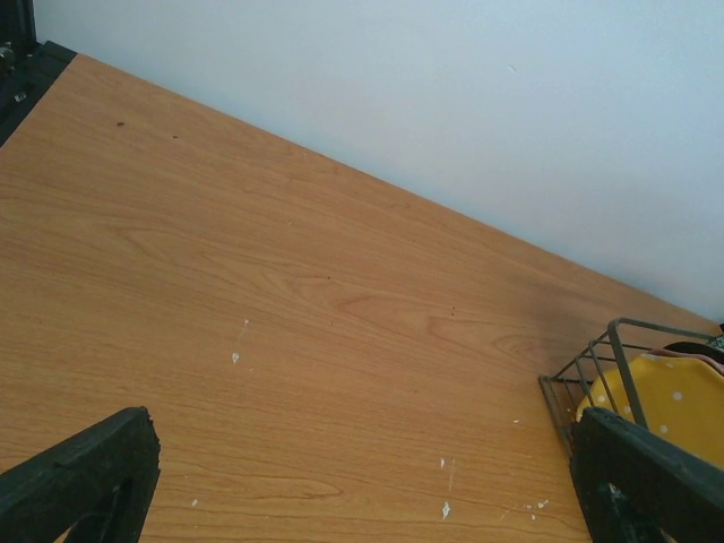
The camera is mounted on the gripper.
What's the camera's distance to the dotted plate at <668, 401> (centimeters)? 39.8 cm.
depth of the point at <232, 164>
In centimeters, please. 46.9 cm.
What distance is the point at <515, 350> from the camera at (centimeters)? 52.5 cm.
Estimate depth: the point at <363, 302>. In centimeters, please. 45.3 cm.
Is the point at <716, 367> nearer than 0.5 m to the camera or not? Yes.
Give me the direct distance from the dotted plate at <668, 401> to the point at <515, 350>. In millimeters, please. 161 mm.
